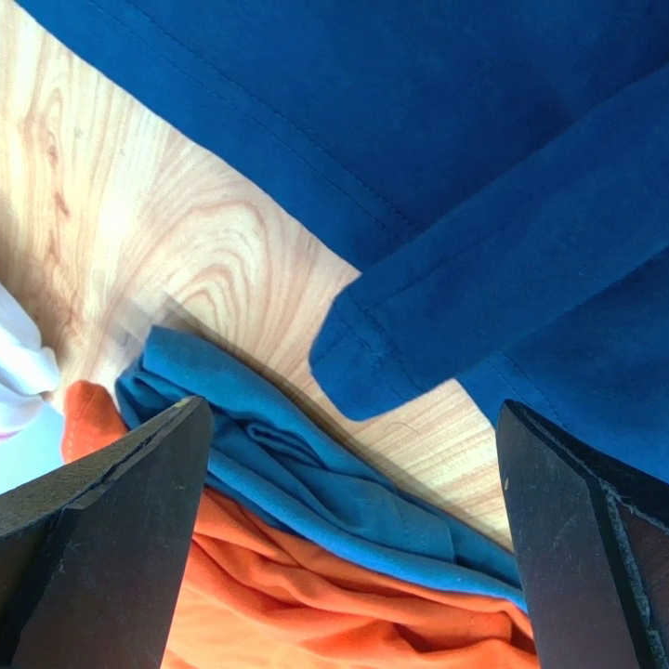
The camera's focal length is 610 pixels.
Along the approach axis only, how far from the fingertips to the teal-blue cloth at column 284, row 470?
2.6 cm.
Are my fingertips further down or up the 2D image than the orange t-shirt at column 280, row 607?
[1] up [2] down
1
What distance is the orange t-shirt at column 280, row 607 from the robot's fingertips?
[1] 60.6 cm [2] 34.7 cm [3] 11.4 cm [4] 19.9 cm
3
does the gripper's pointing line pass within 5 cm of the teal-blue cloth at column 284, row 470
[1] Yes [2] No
2
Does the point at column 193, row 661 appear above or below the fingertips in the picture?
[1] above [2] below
2
